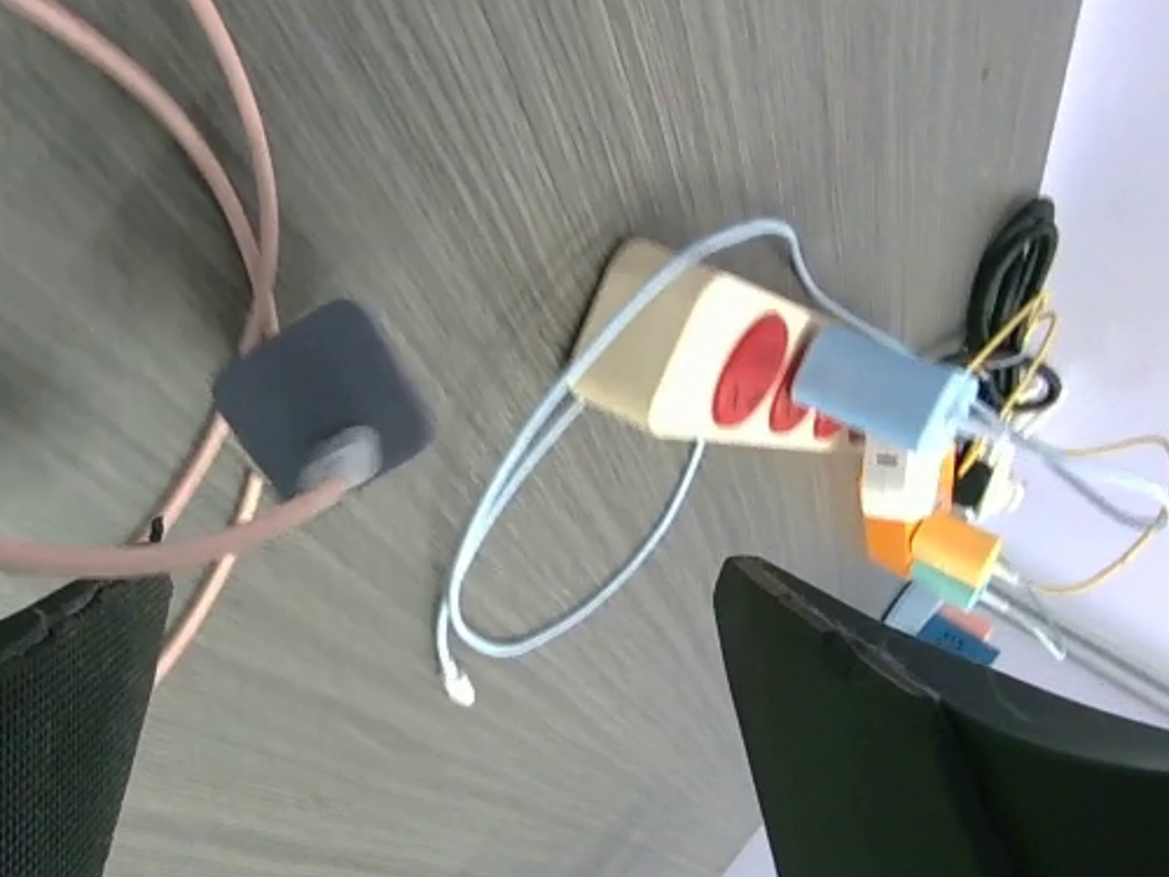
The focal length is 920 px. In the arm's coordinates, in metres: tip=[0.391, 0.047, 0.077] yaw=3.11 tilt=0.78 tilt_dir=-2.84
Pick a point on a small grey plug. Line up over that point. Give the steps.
Small grey plug: at (344, 457)
Where the gripper would land: (244, 404)
Error right in the image ≈ -0.007 m (measured in the arm's xy plane; from this camera angle, the point appears right of the landing spot)
Error up in the image ≈ 0.015 m (measured in the arm's xy plane; from this camera angle, the point appears below the landing spot)
Image right, in the arm's axes = (cos(yaw), sin(yaw)) = (cos(3.11), sin(3.11)) = (-1.000, 0.032)
Image up, in the arm's axes = (-sin(yaw), cos(yaw)) = (-0.032, -1.000)
Move = error right × image right + error up × image up = -0.007 × (-1.000, 0.032) + 0.015 × (-0.032, -1.000) = (0.007, -0.015) m
Goal = tip + move = (0.391, 0.047) + (0.007, -0.015) = (0.398, 0.032) m
Distance to move = √(0.007² + (-0.015)²) = 0.017 m
Lined up to begin with (within 0.02 m)? 0.017 < 0.02, so yes
